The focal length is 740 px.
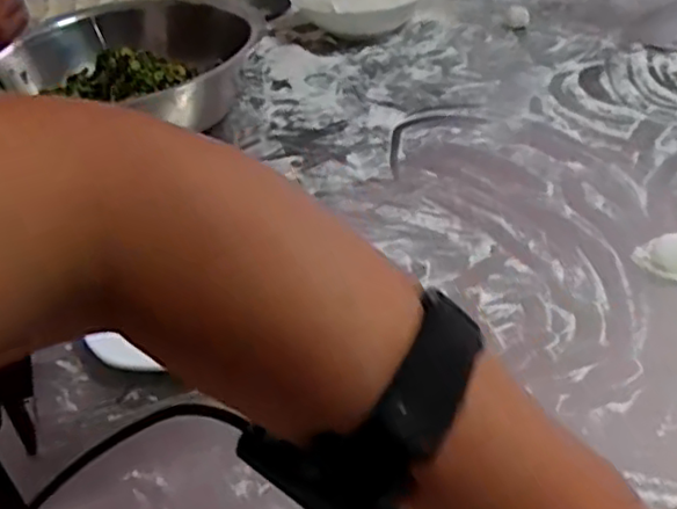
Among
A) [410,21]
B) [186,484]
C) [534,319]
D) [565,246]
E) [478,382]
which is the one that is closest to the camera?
[478,382]

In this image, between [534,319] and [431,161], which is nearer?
[534,319]

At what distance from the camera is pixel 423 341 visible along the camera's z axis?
0.244 metres

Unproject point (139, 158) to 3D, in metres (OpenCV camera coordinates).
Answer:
(-0.058, -0.028, 0.220)

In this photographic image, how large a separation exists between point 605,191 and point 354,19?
0.391 meters

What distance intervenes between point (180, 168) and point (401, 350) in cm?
8.9

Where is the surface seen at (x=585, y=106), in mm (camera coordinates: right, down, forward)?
(236, -141, 694)

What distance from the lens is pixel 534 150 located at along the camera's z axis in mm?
638

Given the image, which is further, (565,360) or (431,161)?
(431,161)

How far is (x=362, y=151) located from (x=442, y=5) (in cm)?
36.6

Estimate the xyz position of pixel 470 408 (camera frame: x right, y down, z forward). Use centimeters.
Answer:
(4.2, 4.9, 23.8)

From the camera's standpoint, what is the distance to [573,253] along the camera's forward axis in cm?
53.3

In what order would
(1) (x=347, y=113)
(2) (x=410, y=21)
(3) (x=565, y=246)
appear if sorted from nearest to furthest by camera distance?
1. (3) (x=565, y=246)
2. (1) (x=347, y=113)
3. (2) (x=410, y=21)

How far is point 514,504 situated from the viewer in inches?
9.60

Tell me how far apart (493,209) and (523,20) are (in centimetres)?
36.4

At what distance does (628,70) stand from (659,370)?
0.406 meters

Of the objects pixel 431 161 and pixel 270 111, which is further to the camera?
pixel 270 111

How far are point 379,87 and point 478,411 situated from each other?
1.888 ft

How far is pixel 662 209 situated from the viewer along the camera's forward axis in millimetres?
559

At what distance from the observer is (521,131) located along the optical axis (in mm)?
671

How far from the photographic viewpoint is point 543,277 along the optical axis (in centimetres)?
51.6

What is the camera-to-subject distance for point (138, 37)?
0.868 meters

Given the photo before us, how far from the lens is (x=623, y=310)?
0.483m
